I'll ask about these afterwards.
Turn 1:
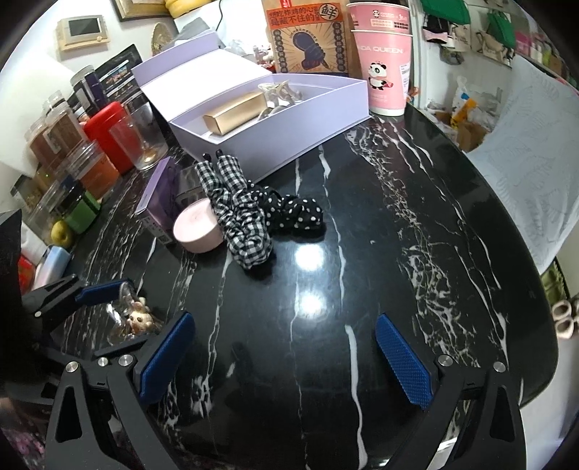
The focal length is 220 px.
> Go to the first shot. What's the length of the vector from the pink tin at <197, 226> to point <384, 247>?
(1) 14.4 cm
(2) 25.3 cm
(1)
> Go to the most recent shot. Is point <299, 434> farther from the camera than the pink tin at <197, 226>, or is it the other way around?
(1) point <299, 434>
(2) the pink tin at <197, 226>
(2)
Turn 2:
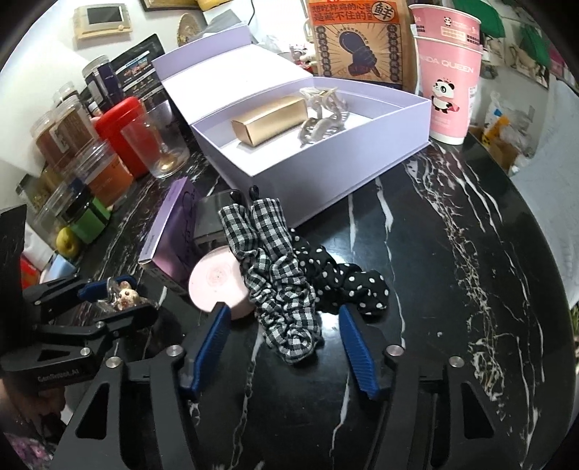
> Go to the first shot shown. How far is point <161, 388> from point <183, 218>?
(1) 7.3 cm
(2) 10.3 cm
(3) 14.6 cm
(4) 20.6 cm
(3)
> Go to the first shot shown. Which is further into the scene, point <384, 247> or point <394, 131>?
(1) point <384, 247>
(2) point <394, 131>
(2)
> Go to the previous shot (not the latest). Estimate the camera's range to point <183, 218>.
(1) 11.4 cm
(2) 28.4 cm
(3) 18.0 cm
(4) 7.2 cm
(3)
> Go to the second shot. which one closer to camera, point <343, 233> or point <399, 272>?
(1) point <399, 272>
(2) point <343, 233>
(1)
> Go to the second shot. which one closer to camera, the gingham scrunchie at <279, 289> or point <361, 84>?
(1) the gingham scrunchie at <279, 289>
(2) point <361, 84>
(1)
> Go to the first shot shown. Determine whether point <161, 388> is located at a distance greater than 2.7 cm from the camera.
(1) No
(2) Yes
(2)
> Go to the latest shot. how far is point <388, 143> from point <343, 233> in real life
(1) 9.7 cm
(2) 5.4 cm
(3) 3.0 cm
(1)
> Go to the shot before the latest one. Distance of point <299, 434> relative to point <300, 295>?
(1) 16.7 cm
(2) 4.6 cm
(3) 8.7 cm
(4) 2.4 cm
(3)
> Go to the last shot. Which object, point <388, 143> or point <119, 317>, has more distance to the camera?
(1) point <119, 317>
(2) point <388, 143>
(2)
